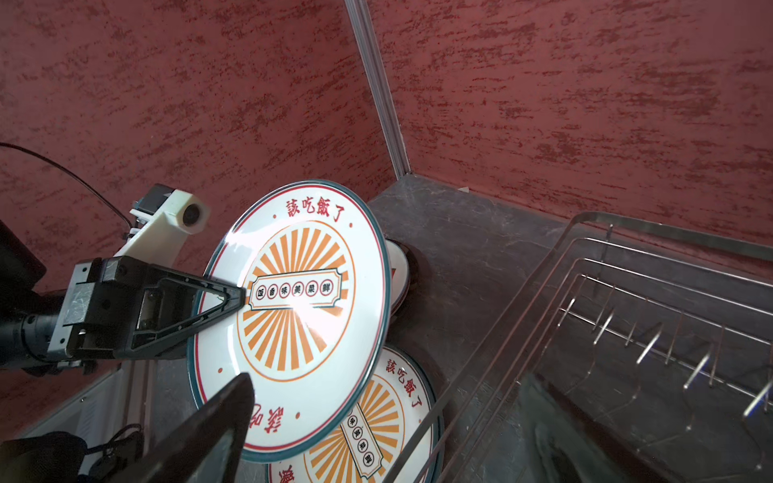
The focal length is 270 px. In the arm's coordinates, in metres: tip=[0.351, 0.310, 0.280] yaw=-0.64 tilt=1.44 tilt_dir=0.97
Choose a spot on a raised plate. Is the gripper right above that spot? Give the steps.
Raised plate: at (301, 347)
Where the gripper would land: below the image
Gap right in the image ≈ -0.072 m
Gap up in the image ≈ 0.063 m
Image right, in the arm's axes = (cos(yaw), sin(yaw)) = (cos(-0.64), sin(-0.64)) = (0.802, -0.597)
Image up, in the arm's axes = (-sin(yaw), cos(yaw)) = (0.597, 0.802)
Move = gap right × image right + gap up × image up = -0.072 × (0.802, -0.597) + 0.063 × (0.597, 0.802) = (-0.020, 0.094) m
Target = tip + move = (0.351, 0.310) + (-0.020, 0.094) = (0.331, 0.404) m
Distance to move = √((-0.020)² + 0.094²) = 0.096 m
Lined up (within 0.02 m)? 0.096 ≥ 0.02, so no
